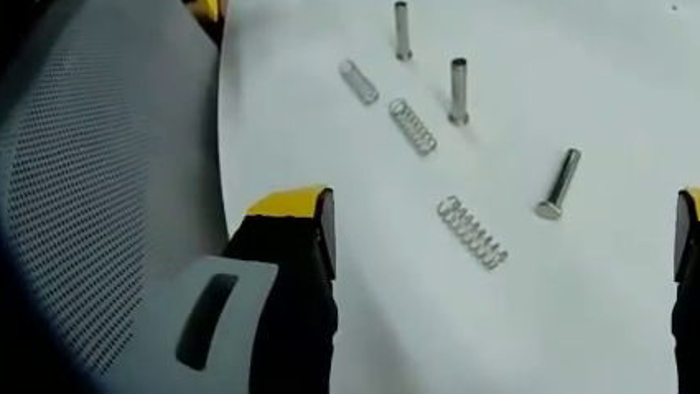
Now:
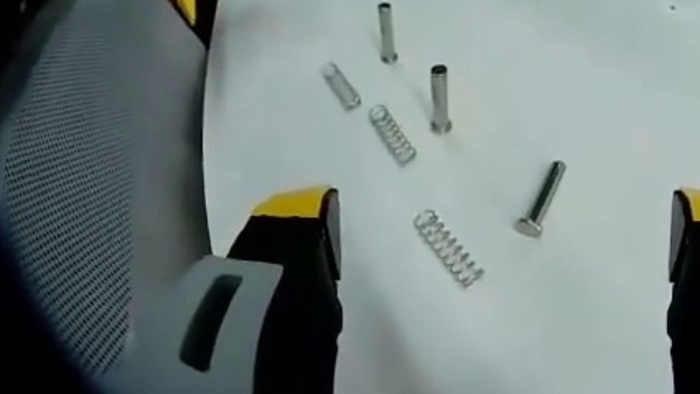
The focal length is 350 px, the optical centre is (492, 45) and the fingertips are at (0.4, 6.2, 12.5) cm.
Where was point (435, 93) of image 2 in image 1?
[455, 85]
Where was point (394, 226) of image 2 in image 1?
[417, 213]
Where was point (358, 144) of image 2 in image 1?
[377, 137]
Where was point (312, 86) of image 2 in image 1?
[328, 83]
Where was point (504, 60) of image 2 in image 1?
[515, 57]
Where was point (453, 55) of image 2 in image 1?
[468, 51]
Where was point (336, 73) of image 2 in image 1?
[353, 69]
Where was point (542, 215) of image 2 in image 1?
[561, 198]
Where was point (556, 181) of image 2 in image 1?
[572, 168]
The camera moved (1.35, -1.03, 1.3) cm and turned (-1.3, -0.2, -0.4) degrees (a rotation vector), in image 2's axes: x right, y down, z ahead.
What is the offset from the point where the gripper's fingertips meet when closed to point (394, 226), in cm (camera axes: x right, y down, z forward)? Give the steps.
Same point in image 1: (417, 213)
Lens distortion: too large to triangulate
Estimated depth ≈ 19.3 cm
Right of the camera ≈ -6.2 cm
Down from the camera ≈ 11.4 cm
Offset = (right, down, depth) - fingertips = (-6.2, 11.4, 19.3) - (0.4, 6.2, 12.5) = (-6.6, 5.2, 6.8) cm
Is that point where the fingertips would close? no
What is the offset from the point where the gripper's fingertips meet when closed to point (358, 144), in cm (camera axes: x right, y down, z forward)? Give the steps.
Same point in image 1: (377, 137)
Lens distortion: too large to triangulate
Estimated depth ≈ 24.3 cm
Right of the camera ≈ -10.1 cm
Down from the camera ≈ 7.4 cm
Offset = (right, down, depth) - fingertips = (-10.1, 7.4, 24.3) - (0.4, 6.2, 12.5) = (-10.5, 1.2, 11.8) cm
Is that point where the fingertips would close? no
